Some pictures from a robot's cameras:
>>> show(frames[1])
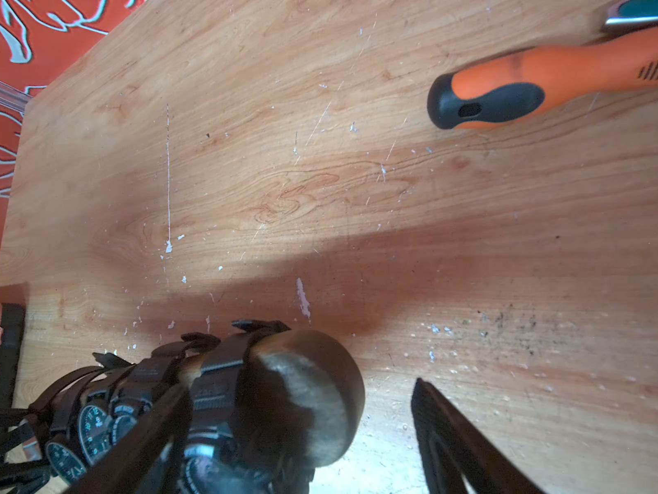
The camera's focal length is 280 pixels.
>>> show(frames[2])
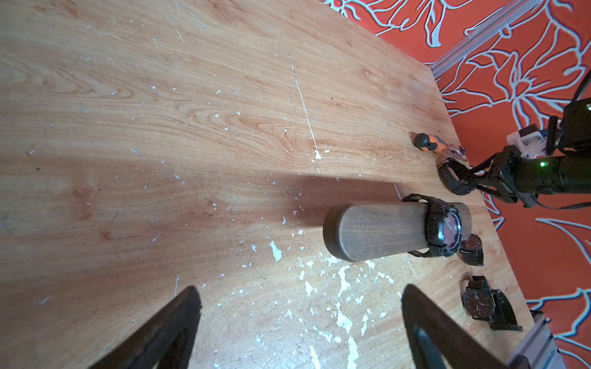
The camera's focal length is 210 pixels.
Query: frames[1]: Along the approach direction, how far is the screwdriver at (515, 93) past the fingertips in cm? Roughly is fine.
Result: approximately 9cm
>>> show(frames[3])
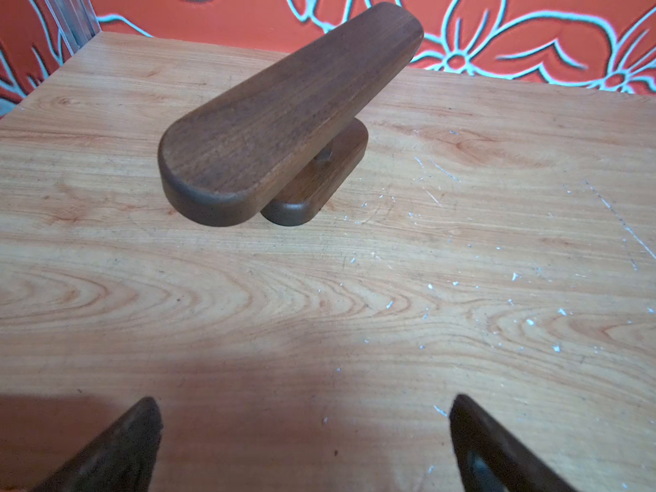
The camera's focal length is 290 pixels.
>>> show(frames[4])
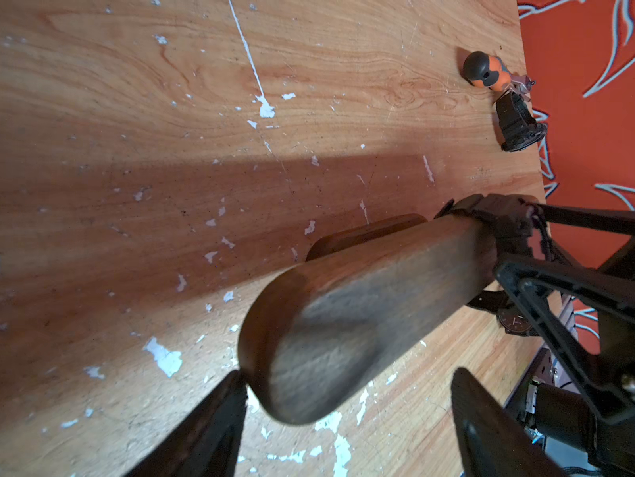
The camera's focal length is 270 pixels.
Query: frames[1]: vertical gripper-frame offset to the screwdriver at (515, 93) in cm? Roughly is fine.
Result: 9cm up
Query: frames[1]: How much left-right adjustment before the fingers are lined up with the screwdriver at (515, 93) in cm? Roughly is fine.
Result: 11cm right
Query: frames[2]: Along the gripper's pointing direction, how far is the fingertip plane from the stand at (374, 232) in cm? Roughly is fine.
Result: approximately 9cm
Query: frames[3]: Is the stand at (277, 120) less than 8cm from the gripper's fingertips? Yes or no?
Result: no
